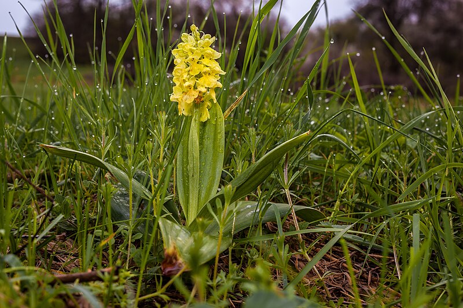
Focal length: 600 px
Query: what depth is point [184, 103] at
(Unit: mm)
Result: 500 millimetres.
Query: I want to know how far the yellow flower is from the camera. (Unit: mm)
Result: 491 millimetres.
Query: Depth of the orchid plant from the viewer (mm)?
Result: 524 millimetres.
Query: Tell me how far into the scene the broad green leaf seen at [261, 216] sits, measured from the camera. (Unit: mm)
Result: 493 millimetres.
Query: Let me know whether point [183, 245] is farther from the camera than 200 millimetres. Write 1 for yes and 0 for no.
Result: 1
